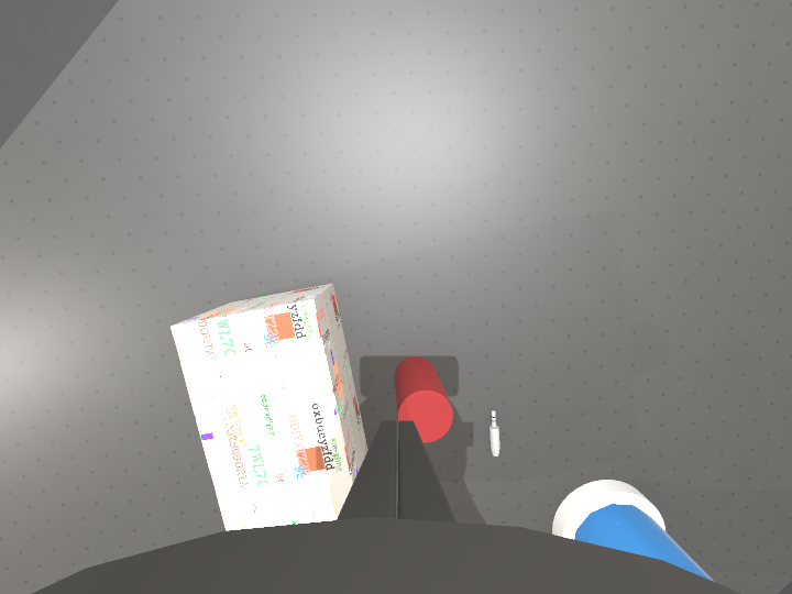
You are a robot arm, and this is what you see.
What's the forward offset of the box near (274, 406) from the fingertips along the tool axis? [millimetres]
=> ~103 millimetres
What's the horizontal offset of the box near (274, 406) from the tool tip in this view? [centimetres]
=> Left by 7.1 centimetres
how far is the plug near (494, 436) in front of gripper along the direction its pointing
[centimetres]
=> ~19.4 centimetres
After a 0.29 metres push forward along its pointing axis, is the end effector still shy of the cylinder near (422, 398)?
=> No
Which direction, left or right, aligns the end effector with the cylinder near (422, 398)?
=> Right
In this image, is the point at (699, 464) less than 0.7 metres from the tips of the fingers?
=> Yes
